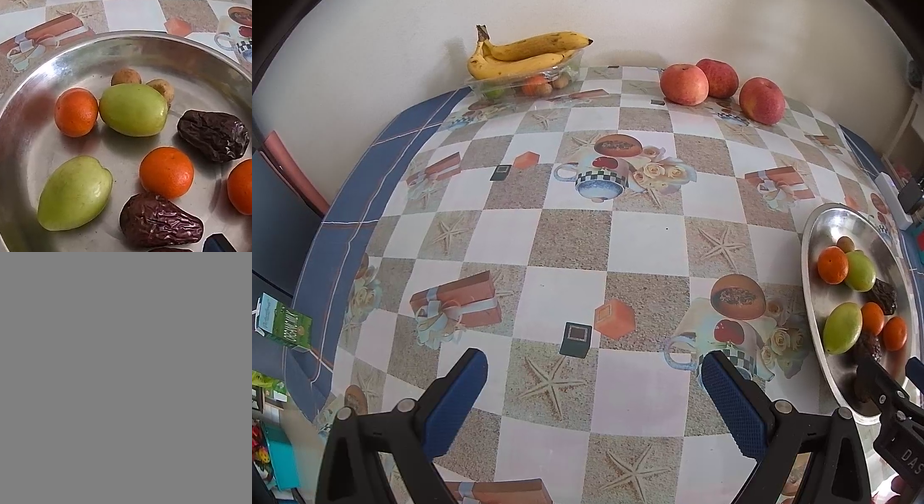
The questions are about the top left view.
the green fruit at (133, 109) width estimate (metres):
0.05
the green fruit at (133, 109) distance to camera (metres):
0.18
